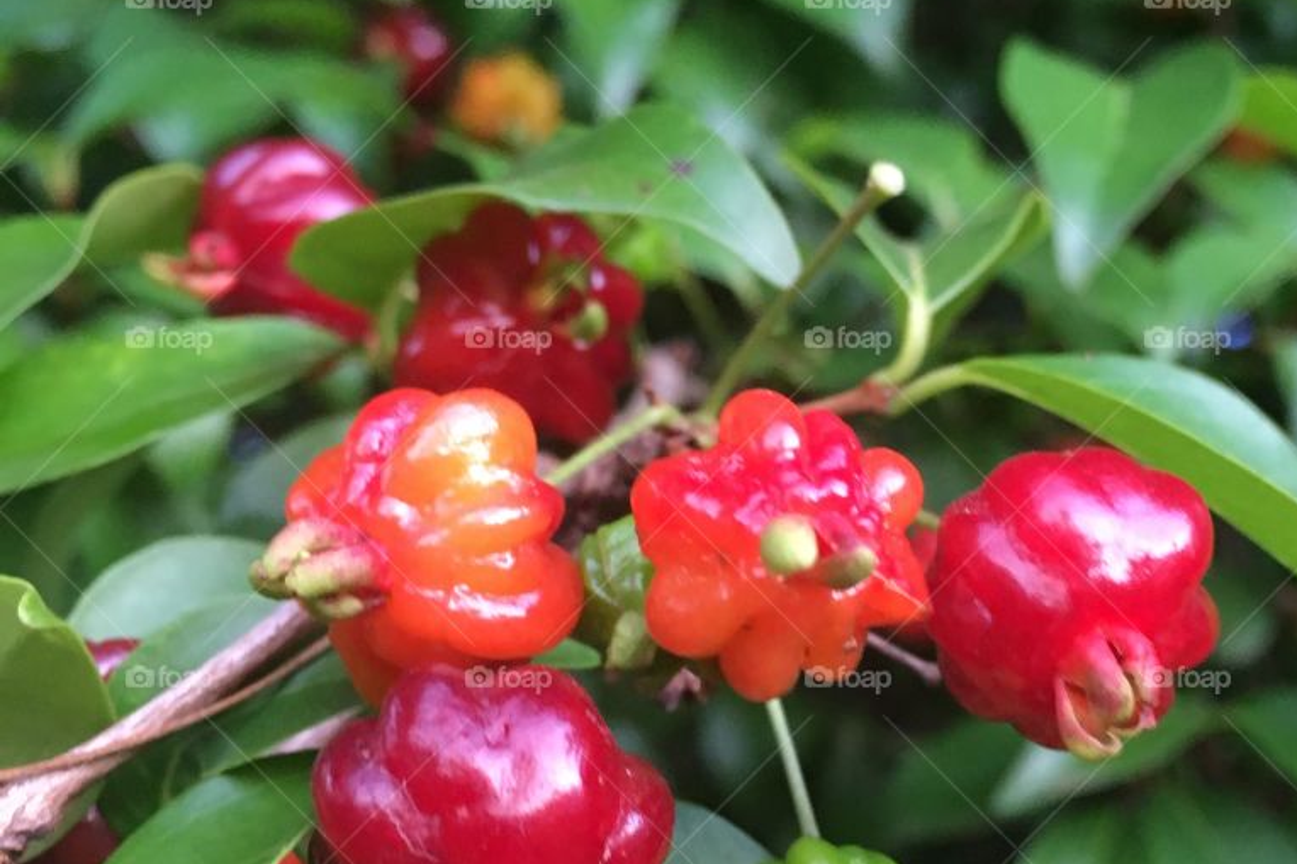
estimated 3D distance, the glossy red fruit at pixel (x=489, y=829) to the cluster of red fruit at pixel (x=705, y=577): 2.2 cm
